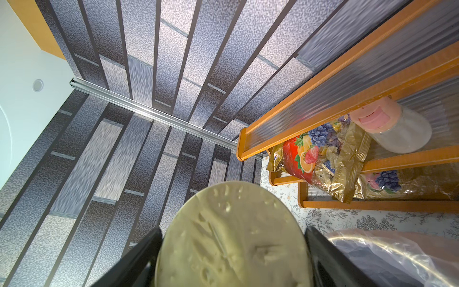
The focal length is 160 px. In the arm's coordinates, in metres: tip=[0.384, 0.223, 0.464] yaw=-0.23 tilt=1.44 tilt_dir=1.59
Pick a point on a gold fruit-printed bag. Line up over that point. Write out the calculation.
Gold fruit-printed bag: at (323, 159)
Spot straight below the gripper: (408, 276)
Offset right in the image ≈ -0.043 m
Offset up in the image ≈ 0.205 m
Image right, in the arm's axes = (cos(yaw), sin(yaw)) = (cos(-0.23), sin(-0.23)) = (0.974, -0.228)
Image up, in the arm's axes = (-sin(yaw), cos(yaw)) = (0.228, 0.974)
Move = offset right × image right + offset up × image up = -0.043 × (0.974, -0.228) + 0.205 × (0.228, 0.974) = (0.005, 0.209) m
New position = tip + move = (0.384, 0.223) + (0.005, 0.209) = (0.389, 0.432) m
Length of the move = √(0.005² + 0.209²) = 0.209 m
Lined up to begin with (within 0.02 m)? 0.209 ≥ 0.02, so no
